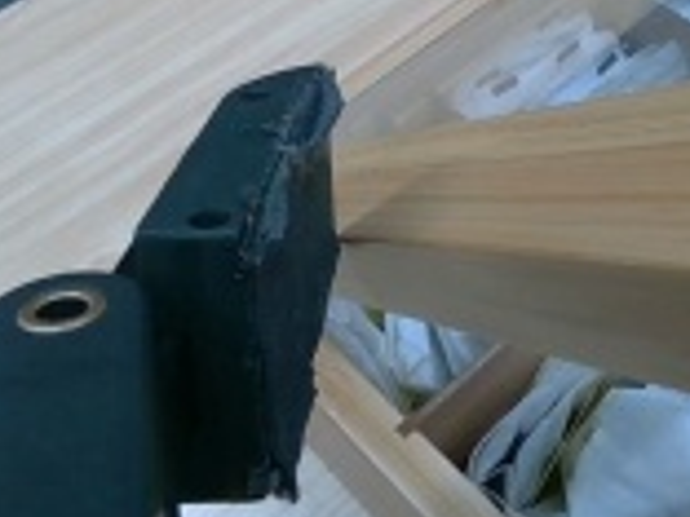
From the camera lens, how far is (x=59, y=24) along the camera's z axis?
44.6cm

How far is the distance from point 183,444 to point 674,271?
45 mm

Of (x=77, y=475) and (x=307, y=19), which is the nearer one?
(x=77, y=475)

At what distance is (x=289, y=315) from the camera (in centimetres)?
9.2

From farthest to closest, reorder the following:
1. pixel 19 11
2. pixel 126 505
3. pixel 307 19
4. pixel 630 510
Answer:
1. pixel 19 11
2. pixel 307 19
3. pixel 630 510
4. pixel 126 505

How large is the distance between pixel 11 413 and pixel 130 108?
1.140ft

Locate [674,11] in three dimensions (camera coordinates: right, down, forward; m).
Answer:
(0.098, -0.073, 0.270)

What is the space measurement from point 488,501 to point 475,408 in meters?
0.025

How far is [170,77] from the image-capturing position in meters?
0.409

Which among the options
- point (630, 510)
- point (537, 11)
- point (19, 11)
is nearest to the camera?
point (630, 510)

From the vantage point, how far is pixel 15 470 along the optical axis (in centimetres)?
6.4

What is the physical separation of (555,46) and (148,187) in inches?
6.67

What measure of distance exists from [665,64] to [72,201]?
0.226 m

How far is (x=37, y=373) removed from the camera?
0.073 metres

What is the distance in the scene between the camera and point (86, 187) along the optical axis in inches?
14.99

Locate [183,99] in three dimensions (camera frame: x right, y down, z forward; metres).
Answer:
(-0.064, -0.065, 0.399)

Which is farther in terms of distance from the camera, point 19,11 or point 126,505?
point 19,11

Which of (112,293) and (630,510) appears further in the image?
(630,510)

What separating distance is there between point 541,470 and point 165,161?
220mm

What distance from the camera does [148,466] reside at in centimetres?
6.4

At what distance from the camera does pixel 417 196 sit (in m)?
0.123

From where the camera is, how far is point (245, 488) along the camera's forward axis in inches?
3.53

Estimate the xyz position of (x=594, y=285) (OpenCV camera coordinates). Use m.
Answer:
(0.023, 0.002, 0.085)
